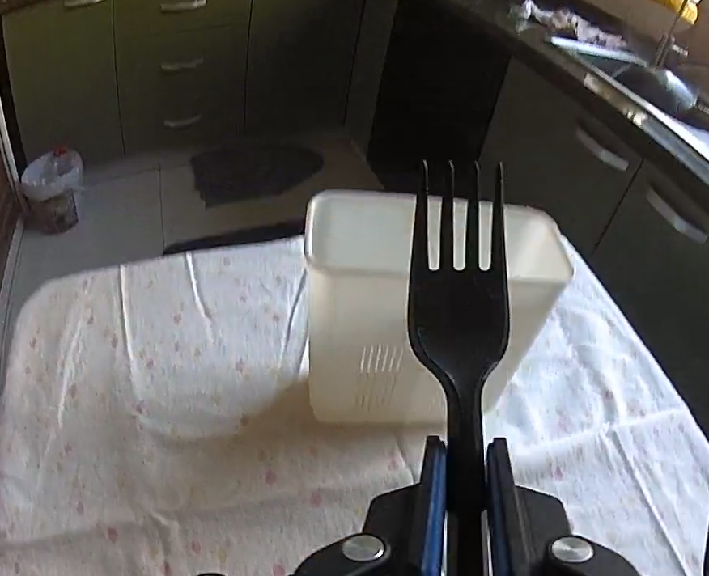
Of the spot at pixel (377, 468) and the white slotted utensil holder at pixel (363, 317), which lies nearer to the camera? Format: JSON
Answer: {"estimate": "white slotted utensil holder at pixel (363, 317)"}
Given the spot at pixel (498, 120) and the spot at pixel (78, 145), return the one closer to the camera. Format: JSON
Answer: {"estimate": "spot at pixel (498, 120)"}
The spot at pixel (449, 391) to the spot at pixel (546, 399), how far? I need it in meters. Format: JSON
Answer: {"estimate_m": 0.305}
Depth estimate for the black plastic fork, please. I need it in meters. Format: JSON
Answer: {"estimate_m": 0.123}
